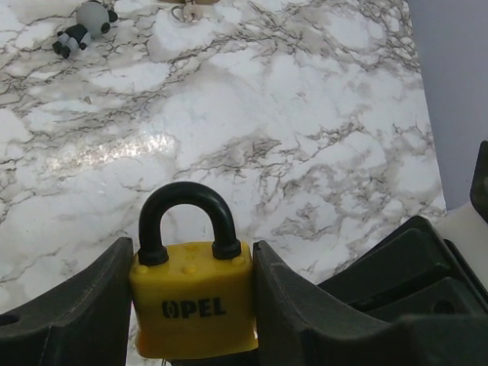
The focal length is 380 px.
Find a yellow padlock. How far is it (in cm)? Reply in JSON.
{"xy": [192, 287], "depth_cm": 12.5}
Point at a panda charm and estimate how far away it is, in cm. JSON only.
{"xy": [95, 17], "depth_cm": 30.5}
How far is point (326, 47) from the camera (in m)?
0.466
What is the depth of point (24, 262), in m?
0.292
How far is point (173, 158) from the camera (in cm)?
35.8
